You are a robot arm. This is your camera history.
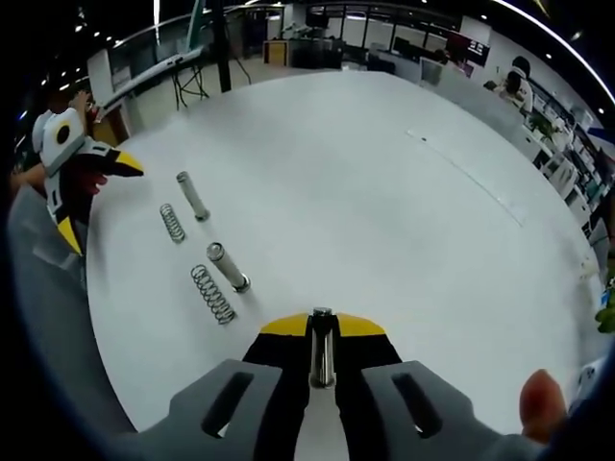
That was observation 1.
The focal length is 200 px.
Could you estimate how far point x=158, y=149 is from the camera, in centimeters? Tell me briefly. Measured from the camera, point x=158, y=149 is 28.1 cm away.
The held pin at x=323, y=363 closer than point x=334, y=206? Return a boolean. True
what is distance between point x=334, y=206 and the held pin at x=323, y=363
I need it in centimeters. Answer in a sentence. From point x=334, y=206 to the held pin at x=323, y=363 it is 15.0 cm.
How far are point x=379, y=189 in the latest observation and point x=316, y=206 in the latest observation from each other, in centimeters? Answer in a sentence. Point x=316, y=206 in the latest observation lies at a distance from point x=379, y=189 in the latest observation of about 8.2 cm.
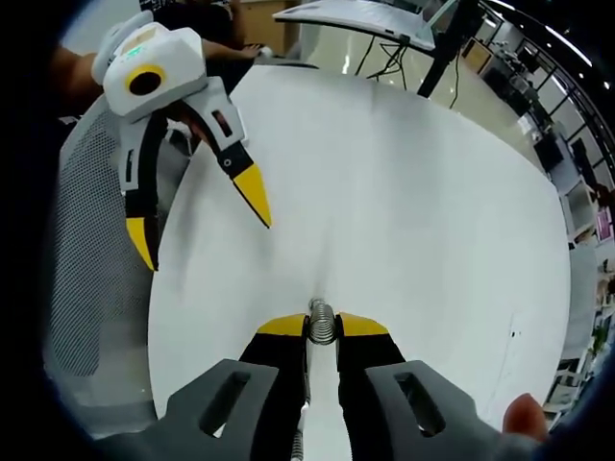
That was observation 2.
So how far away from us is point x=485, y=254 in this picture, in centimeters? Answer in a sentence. From the viewpoint of this photo, point x=485, y=254 is 23.7 cm away.
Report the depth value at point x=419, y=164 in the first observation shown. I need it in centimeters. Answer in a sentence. The distance from the camera to point x=419, y=164 in the first observation shown is 27.7 cm.
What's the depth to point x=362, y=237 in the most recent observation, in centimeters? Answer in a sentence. Point x=362, y=237 in the most recent observation sits 22.6 cm from the camera.
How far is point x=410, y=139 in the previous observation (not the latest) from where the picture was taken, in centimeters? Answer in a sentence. The estimated depth of point x=410, y=139 in the previous observation (not the latest) from the camera is 32.7 cm.
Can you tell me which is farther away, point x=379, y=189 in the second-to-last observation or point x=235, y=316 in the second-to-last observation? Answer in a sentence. Of point x=379, y=189 in the second-to-last observation and point x=235, y=316 in the second-to-last observation, the more distant from the viewpoint is point x=379, y=189 in the second-to-last observation.
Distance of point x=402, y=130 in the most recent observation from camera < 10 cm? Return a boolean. False
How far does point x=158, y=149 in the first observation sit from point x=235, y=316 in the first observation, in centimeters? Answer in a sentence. The Euclidean distance from point x=235, y=316 in the first observation to point x=158, y=149 in the first observation measures 35.2 cm.
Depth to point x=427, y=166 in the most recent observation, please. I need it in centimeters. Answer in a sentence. Point x=427, y=166 in the most recent observation appears at a camera distance of 27.2 cm.
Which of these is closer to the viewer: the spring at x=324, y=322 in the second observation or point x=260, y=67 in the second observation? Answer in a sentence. Of the spring at x=324, y=322 in the second observation and point x=260, y=67 in the second observation, the lower depth value goes to the spring at x=324, y=322 in the second observation.
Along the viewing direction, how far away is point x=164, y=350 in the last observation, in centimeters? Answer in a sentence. The photo places point x=164, y=350 in the last observation at a depth of 16.1 cm.
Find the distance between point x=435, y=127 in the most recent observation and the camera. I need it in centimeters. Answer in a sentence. From the lens, point x=435, y=127 in the most recent observation is about 30.8 cm away.
